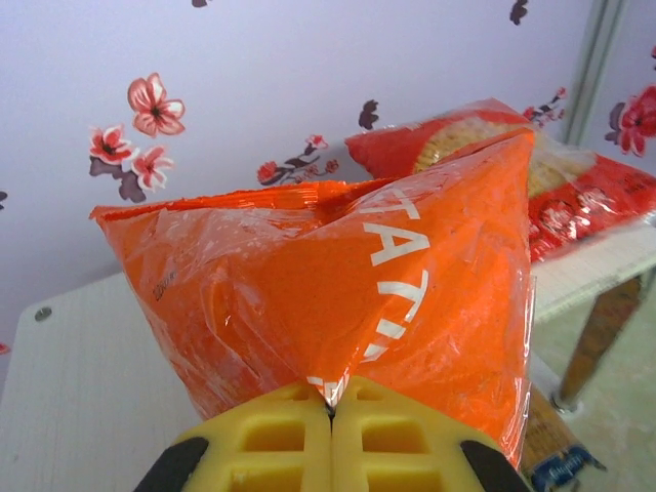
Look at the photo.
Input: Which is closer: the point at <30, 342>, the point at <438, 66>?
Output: The point at <30, 342>
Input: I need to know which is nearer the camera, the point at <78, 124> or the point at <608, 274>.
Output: The point at <608, 274>
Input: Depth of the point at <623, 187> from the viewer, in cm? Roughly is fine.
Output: 28cm
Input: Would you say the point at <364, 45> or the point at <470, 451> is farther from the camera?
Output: The point at <364, 45>
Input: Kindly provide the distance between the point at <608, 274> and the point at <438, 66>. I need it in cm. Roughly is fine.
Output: 40cm
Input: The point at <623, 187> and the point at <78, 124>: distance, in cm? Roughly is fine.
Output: 49cm
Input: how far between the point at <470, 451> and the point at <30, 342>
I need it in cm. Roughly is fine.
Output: 34cm
